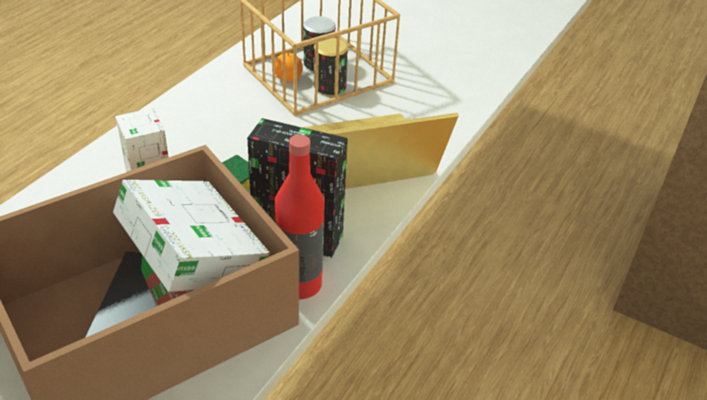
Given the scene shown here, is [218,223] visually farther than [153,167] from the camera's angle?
No

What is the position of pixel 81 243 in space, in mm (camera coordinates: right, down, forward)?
(-446, 72, 1286)

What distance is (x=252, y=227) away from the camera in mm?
1256

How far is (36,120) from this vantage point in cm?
286.2

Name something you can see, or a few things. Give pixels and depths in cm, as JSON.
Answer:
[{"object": "bottle", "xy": [303, 216], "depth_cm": 118.3}]

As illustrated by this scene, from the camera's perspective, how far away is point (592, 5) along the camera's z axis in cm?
374.2

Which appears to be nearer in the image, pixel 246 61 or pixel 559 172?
pixel 246 61

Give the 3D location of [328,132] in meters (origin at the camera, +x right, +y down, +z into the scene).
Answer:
(-0.044, -0.115, 1.347)

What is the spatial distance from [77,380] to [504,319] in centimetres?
145.2

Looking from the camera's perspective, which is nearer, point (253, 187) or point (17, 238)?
point (17, 238)

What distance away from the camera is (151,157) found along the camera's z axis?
1.349m

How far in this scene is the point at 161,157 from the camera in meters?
1.358

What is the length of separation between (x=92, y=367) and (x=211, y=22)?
2631mm

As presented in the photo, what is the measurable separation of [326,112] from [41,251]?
0.696 meters

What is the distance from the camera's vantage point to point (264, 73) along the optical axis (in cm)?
176.2

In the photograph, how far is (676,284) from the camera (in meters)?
2.120

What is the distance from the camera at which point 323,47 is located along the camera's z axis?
5.597ft

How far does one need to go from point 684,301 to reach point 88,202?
161.7 centimetres
